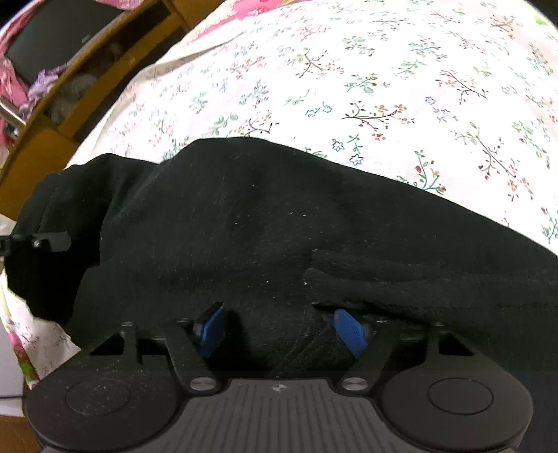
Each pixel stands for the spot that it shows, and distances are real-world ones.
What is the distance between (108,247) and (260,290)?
14.7 centimetres

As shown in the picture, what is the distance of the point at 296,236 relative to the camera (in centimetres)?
14.3

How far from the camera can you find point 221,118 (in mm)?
263

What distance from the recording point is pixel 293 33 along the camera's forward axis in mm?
289

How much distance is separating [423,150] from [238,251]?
0.16 m

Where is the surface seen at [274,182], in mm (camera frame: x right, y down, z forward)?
(-4, -40, 157)

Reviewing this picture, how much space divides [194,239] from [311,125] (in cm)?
14.4

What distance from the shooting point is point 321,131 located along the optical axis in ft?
0.69

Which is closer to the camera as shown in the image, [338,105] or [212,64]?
[338,105]

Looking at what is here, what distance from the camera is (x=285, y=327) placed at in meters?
0.13

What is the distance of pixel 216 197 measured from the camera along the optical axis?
0.16 meters

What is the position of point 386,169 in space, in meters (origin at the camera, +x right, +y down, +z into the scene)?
(0.079, -0.058, 0.178)

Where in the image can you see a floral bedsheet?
[383,87]

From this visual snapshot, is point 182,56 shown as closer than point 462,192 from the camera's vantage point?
No

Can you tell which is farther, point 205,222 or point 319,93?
point 319,93

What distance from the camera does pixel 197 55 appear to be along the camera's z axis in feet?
1.21

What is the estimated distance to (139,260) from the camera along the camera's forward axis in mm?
170

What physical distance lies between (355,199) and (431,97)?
0.15m
